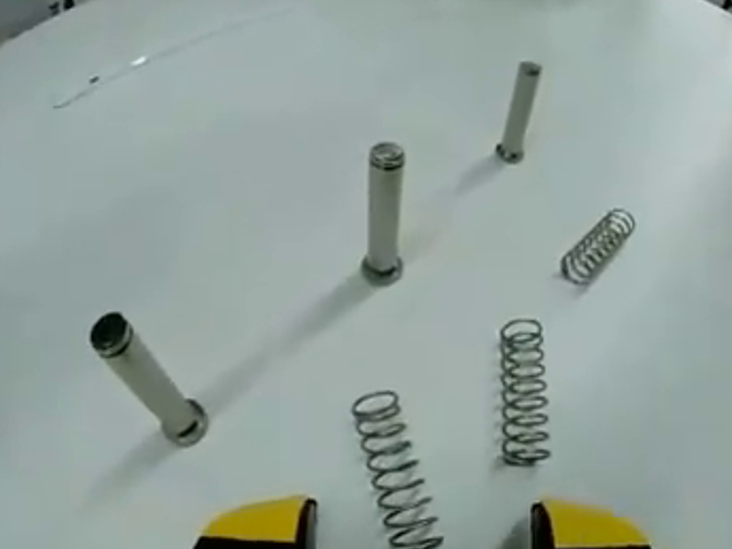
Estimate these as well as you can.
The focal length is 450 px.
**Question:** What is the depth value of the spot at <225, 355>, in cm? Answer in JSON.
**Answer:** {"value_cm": 16.0}

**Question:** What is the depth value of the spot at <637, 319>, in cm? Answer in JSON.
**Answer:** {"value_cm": 16.6}

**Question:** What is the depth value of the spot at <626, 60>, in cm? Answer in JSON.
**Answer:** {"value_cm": 38.0}

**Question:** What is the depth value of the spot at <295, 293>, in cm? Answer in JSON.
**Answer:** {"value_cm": 17.7}

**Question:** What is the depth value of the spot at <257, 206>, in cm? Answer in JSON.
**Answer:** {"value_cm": 21.2}

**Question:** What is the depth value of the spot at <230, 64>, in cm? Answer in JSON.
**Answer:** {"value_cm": 33.4}

